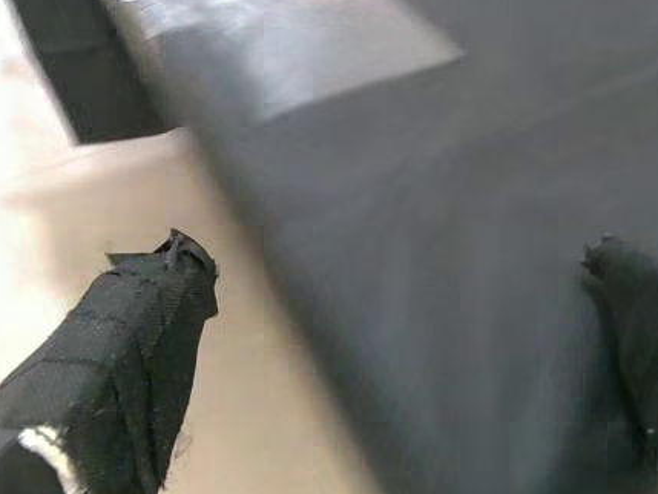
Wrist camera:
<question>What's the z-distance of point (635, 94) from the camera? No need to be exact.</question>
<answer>Roughly 15 centimeters from the viewpoint.</answer>
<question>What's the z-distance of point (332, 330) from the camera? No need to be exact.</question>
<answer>Roughly 11 centimeters from the viewpoint.</answer>
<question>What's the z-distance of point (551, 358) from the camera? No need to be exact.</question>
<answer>Roughly 10 centimeters from the viewpoint.</answer>
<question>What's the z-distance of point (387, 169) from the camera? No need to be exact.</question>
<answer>Roughly 14 centimeters from the viewpoint.</answer>
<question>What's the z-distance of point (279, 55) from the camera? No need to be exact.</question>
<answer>Roughly 18 centimeters from the viewpoint.</answer>
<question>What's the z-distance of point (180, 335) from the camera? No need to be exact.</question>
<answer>Roughly 9 centimeters from the viewpoint.</answer>
